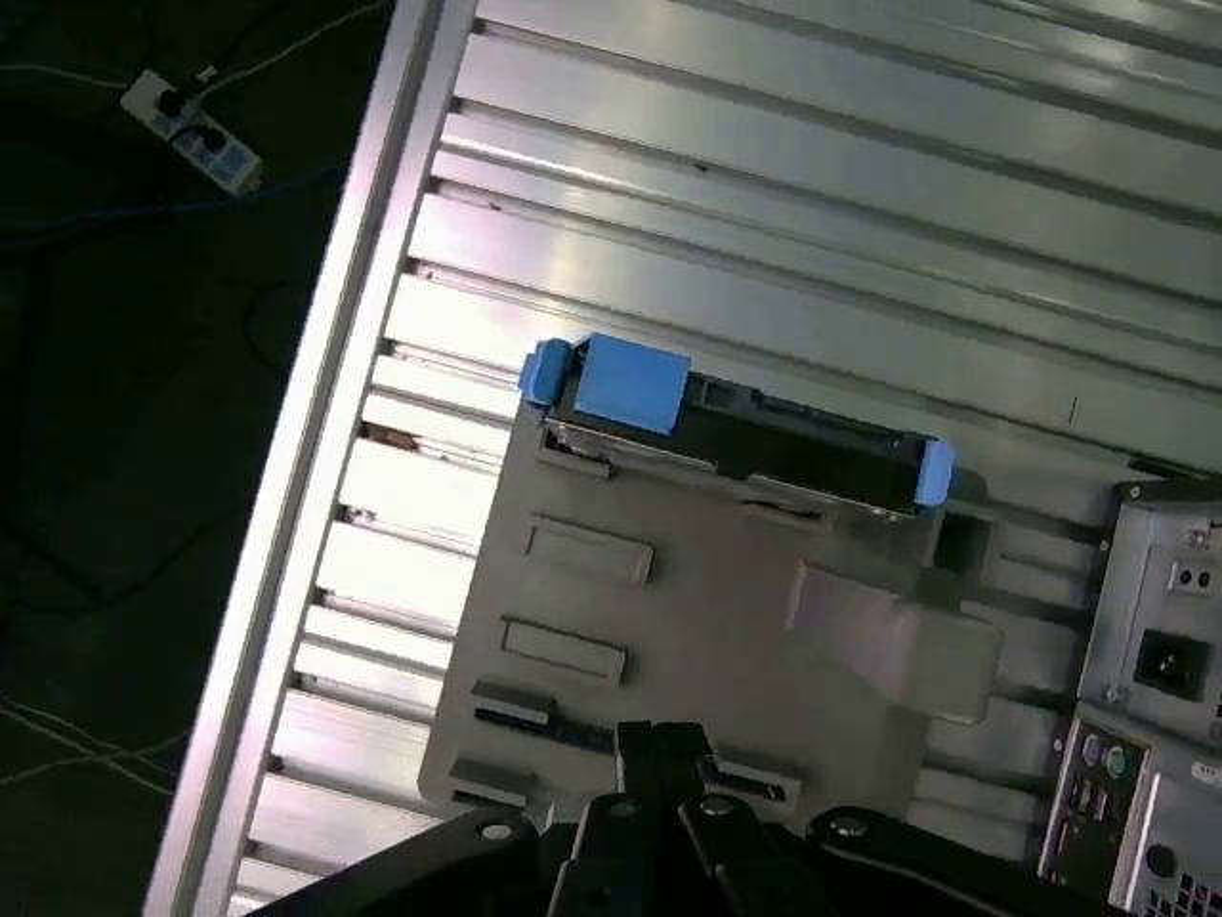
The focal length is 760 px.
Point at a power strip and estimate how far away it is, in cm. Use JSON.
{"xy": [231, 167], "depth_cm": 116.1}
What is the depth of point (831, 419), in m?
0.20
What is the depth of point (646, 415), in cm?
19.2
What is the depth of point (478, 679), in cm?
33.7
